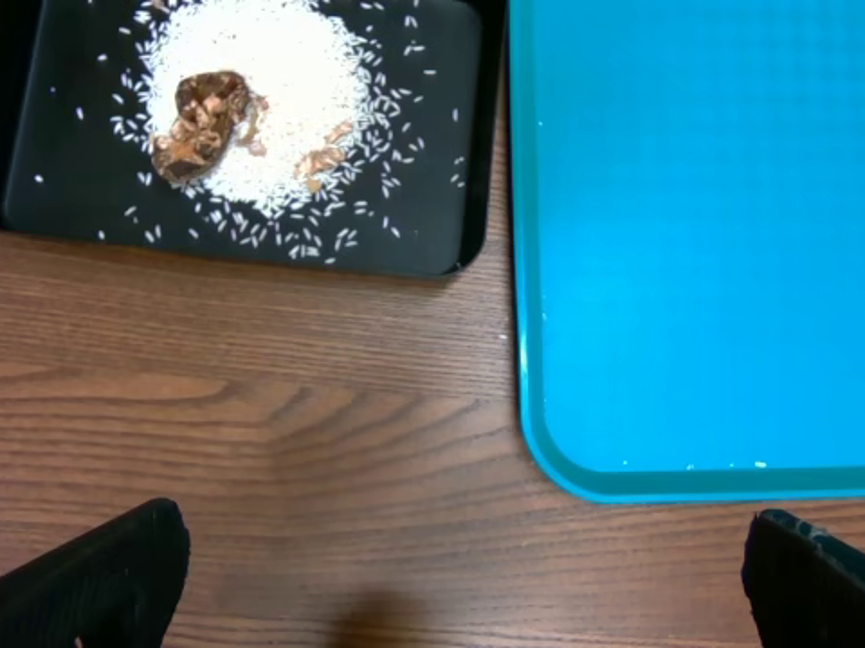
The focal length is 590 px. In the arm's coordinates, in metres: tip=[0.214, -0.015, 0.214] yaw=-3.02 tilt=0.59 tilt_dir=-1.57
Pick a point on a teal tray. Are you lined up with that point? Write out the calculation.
Teal tray: pixel (777, 294)
Spot straight below the gripper: (433, 440)
Gap right in the image ~ 0.200 m
Gap up in the image ~ 0.084 m
Image right, in the arm's axes = (cos(yaw), sin(yaw)) = (cos(-3.02), sin(-3.02)) = (-0.993, -0.121)
Image up, in the arm's axes = (-sin(yaw), cos(yaw)) = (0.121, -0.993)
Move = gap right * image right + gap up * image up = 0.200 * (-0.993, -0.121) + 0.084 * (0.121, -0.993) = (-0.188, -0.108) m
New position = tip + move = (0.214, -0.015) + (-0.188, -0.108) = (0.026, -0.123) m
Length of the move = sqrt((-0.188)**2 + (-0.108)**2) = 0.217 m
Lined up (within 0.02 m)? 0.217 >= 0.02, so no
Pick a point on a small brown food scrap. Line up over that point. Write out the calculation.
Small brown food scrap: pixel (211, 96)
Spot straight below the gripper: (433, 440)
Gap right in the image ~ -0.117 m
Gap up in the image ~ 0.175 m
Image right, in the arm's axes = (cos(yaw), sin(yaw)) = (cos(-3.02), sin(-3.02)) = (-0.993, -0.121)
Image up, in the arm's axes = (-sin(yaw), cos(yaw)) = (0.121, -0.993)
Move = gap right * image right + gap up * image up = -0.117 * (-0.993, -0.121) + 0.175 * (0.121, -0.993) = (0.137, -0.160) m
New position = tip + move = (0.214, -0.015) + (0.137, -0.160) = (0.351, -0.175) m
Length of the move = sqrt(0.137**2 + (-0.160)**2) = 0.211 m
Lined up already (within 0.02 m)? 0.211 >= 0.02, so no
